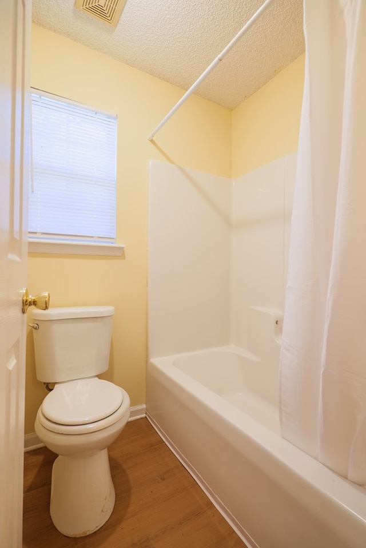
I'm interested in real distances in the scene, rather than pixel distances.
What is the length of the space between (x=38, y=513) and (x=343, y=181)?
5.58 feet

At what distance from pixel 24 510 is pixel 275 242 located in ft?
6.28

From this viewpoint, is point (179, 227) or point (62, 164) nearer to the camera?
point (62, 164)

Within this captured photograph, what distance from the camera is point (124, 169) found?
167cm

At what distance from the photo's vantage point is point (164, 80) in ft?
5.94

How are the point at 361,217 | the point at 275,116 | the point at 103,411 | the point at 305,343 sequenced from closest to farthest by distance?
the point at 361,217, the point at 305,343, the point at 103,411, the point at 275,116

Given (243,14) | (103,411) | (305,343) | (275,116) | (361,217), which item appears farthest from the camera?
(275,116)

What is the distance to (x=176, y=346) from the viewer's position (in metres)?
1.80

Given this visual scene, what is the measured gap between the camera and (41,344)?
1.30m

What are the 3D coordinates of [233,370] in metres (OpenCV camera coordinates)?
(0.38, 0.73, 1.88)

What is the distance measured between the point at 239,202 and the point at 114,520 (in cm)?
203

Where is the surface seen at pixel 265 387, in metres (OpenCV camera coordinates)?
(0.55, 0.76, 1.67)

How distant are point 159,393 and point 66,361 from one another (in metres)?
0.60

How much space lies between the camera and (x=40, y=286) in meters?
1.44

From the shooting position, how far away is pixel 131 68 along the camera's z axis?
1688mm

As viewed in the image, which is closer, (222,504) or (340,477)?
(340,477)

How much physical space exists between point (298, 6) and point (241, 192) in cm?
103

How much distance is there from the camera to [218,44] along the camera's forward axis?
151 cm

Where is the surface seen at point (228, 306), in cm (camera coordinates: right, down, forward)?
(38, 27, 205)

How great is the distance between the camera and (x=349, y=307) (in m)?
0.70

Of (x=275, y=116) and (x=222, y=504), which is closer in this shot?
(x=222, y=504)

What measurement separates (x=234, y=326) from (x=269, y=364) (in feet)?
1.43

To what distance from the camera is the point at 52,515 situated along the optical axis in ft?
3.35
